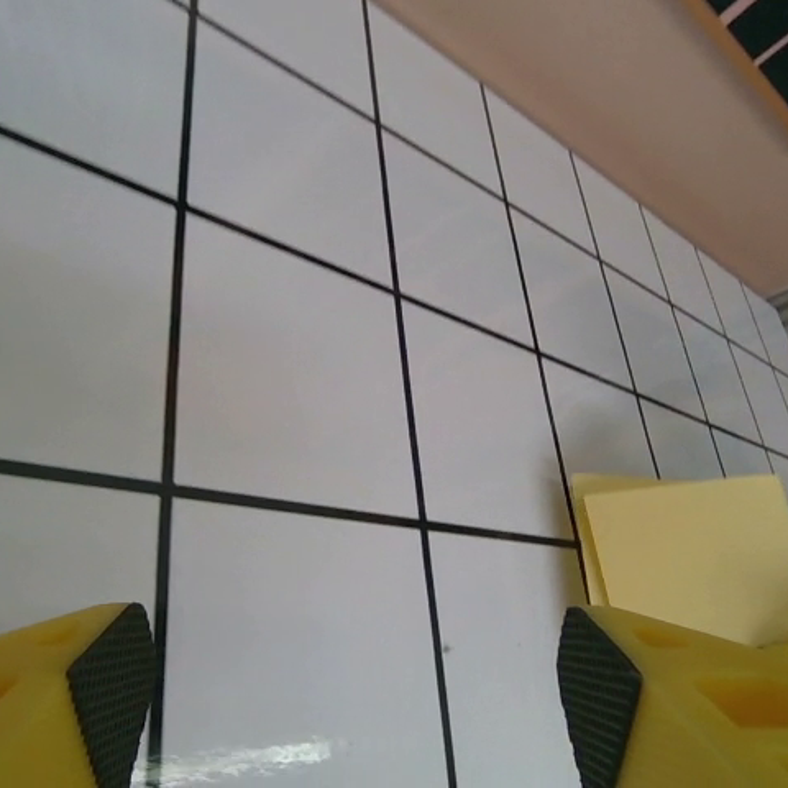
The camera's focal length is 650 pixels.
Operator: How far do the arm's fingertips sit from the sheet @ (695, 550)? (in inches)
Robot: 8.9 inches
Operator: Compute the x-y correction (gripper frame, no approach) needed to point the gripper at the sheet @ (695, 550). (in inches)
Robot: 5.6 inches right, 4.1 inches down
